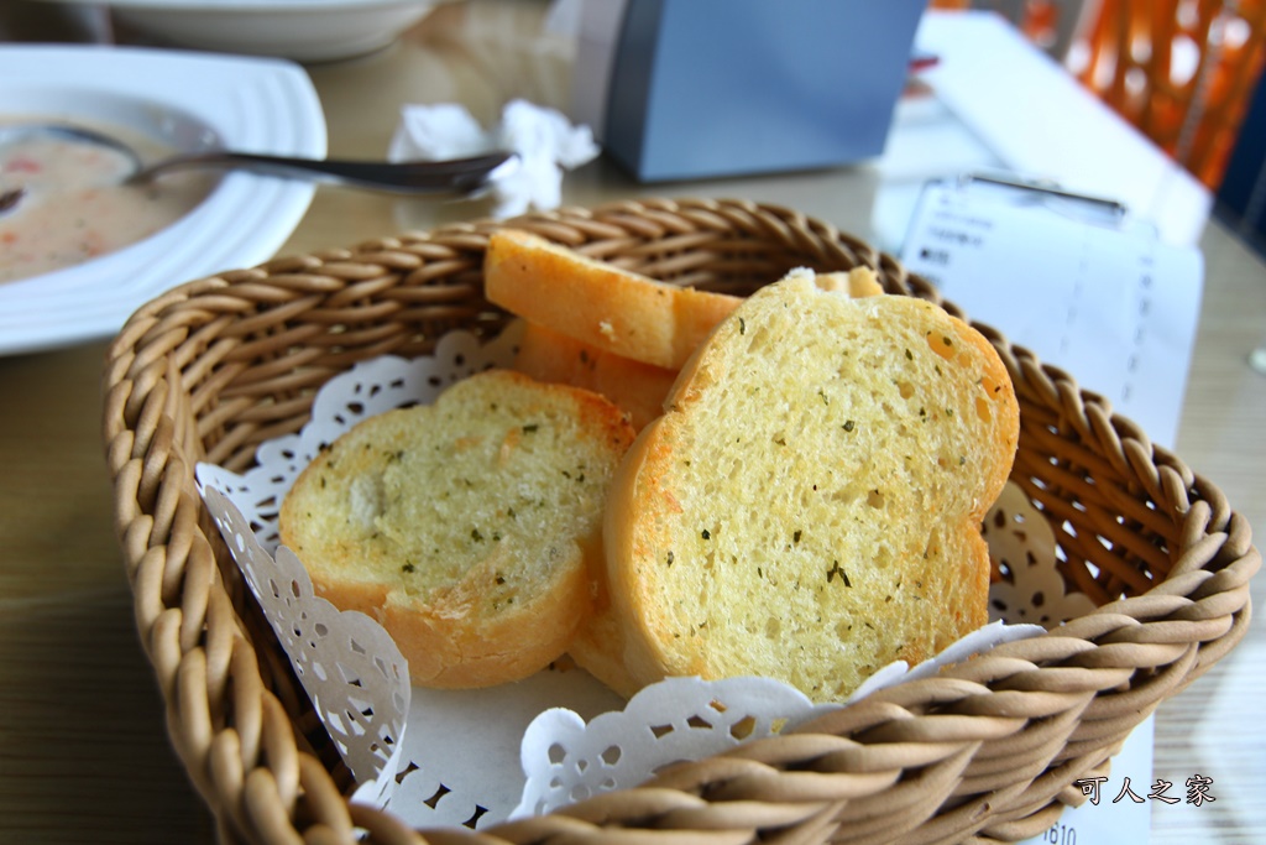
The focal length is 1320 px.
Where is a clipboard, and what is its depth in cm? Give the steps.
Pixel: (1068, 285)
Edge pixels: (921, 192), (1191, 364)
Size in the image = sqrt((1191 - 921)**2 + (364 - 192)**2) = 320 px
Actual size ~ 10.5 cm
Distance from the camera = focal length * actual size / size in the image = 1320 * 10.5 / 320 = 43.3 cm
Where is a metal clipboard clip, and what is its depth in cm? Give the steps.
Pixel: (1052, 198)
Edge pixels: (958, 176), (1128, 218)
Size in the image = sqrt((1128 - 958)**2 + (218 - 176)**2) = 175 px
Actual size ~ 6.3 cm
Distance from the camera = focal length * actual size / size in the image = 1320 * 6.3 / 175 = 47.5 cm
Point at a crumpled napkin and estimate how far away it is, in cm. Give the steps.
Pixel: (512, 134)
Edge pixels: (398, 128), (592, 158)
Size in the image = sqrt((592 - 398)**2 + (158 - 128)**2) = 196 px
Actual size ~ 7.6 cm
Distance from the camera = focal length * actual size / size in the image = 1320 * 7.6 / 196 = 51.2 cm
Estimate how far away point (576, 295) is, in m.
0.35
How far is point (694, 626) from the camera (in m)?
0.30
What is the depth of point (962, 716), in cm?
25.9
